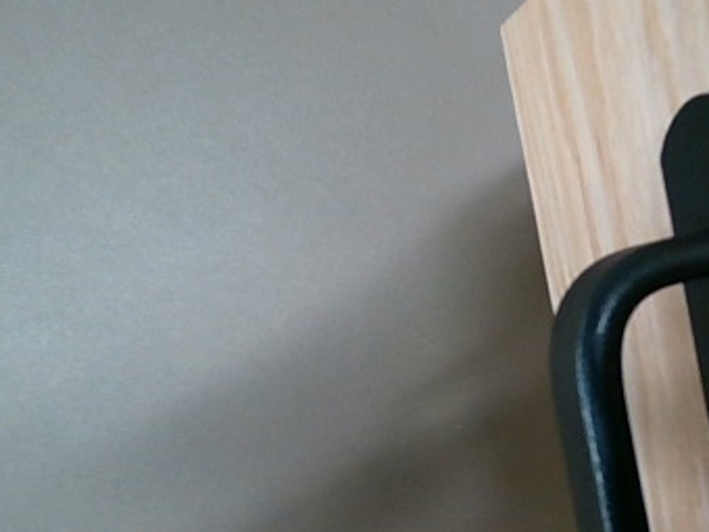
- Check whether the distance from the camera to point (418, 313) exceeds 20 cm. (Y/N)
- Y
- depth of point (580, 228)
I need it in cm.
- That's 19.7 cm.
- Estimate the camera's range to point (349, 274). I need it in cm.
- Roughly 37.2 cm.
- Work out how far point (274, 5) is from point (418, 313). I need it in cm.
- approx 14.9 cm
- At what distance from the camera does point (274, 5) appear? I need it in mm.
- The depth is 373 mm.
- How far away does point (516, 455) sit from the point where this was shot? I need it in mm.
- Maybe 377 mm.
